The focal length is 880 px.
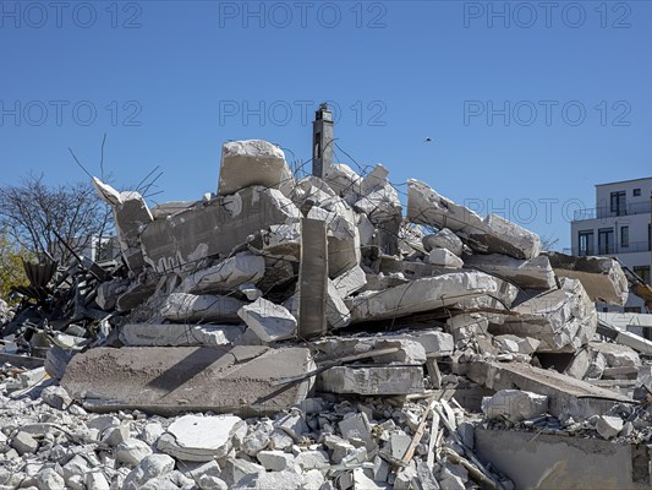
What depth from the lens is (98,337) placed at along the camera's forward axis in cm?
1118

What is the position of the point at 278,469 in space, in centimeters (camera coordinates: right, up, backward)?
(-35, -167, -651)

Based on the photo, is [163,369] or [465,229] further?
[465,229]

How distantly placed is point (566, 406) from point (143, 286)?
605 centimetres

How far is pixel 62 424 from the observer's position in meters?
7.29

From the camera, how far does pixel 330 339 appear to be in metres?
8.38

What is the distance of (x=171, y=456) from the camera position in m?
6.62

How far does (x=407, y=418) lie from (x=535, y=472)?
1.10 m

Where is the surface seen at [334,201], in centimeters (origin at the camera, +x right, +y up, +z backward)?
(10, 53, -1059)

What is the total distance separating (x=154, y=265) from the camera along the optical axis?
11.0 m

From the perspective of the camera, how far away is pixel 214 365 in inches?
316

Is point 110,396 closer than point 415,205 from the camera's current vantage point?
Yes

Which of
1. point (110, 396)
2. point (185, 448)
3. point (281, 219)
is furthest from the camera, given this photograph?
point (281, 219)

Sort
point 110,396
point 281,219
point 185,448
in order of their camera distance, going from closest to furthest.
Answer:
point 185,448 → point 110,396 → point 281,219

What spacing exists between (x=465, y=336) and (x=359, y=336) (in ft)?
3.84

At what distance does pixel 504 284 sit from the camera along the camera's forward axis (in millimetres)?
10244

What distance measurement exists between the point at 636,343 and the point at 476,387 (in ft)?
17.3

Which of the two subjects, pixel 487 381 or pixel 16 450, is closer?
pixel 16 450

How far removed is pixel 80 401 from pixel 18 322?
257 inches

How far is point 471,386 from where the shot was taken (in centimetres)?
851

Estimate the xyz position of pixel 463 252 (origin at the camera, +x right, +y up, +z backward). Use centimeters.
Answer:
(171, -10, -1091)

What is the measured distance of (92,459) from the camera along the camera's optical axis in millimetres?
6605

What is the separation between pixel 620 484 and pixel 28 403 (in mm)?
5125
